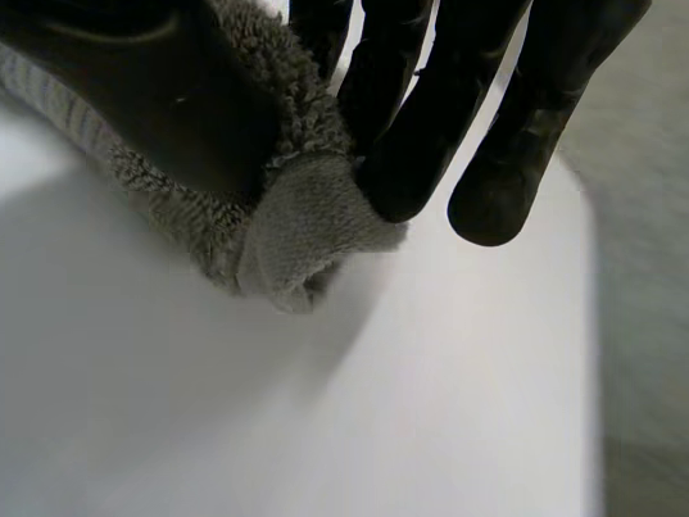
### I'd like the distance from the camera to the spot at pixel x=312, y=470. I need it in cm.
The spot at pixel x=312, y=470 has a depth from the camera of 15.5 cm.

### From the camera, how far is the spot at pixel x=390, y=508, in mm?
Measured from the camera, the spot at pixel x=390, y=508 is 170 mm away.

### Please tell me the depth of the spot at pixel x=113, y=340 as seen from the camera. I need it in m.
The distance between the lens and the spot at pixel x=113, y=340 is 0.131 m.

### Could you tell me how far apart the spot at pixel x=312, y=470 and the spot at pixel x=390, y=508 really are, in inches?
The actual distance between the spot at pixel x=312, y=470 and the spot at pixel x=390, y=508 is close to 1.4 in.

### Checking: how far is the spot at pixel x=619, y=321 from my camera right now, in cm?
Measured from the camera, the spot at pixel x=619, y=321 is 63.2 cm away.

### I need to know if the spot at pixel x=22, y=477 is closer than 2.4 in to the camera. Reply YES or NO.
NO.

